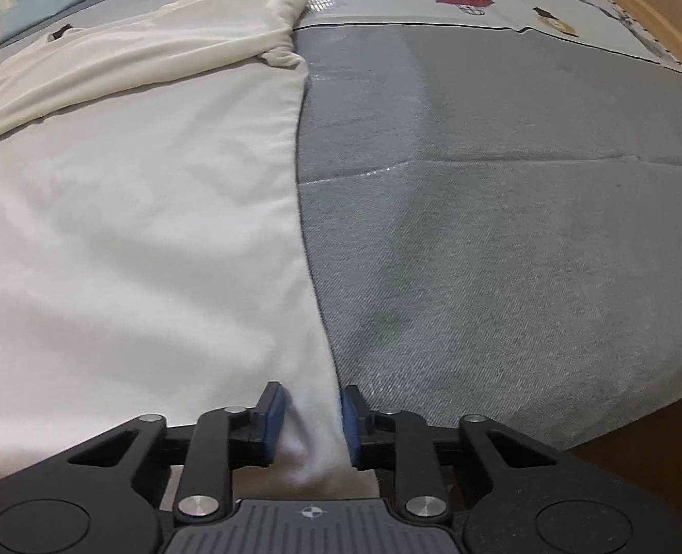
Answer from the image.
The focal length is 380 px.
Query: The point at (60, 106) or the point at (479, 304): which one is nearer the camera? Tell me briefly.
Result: Closer: the point at (479, 304)
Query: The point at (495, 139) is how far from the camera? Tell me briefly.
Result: Depth: 24.6 cm.
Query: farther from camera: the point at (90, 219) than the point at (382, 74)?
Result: no
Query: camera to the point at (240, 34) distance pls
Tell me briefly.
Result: It's roughly 29.0 cm from the lens.
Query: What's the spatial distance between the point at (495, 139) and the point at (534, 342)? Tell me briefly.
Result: Roughly 14.6 cm in a straight line.
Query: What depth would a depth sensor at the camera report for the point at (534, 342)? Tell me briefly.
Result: It's roughly 18.0 cm from the lens.
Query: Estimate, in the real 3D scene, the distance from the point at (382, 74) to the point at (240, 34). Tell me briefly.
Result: Around 13.4 cm, point to point.
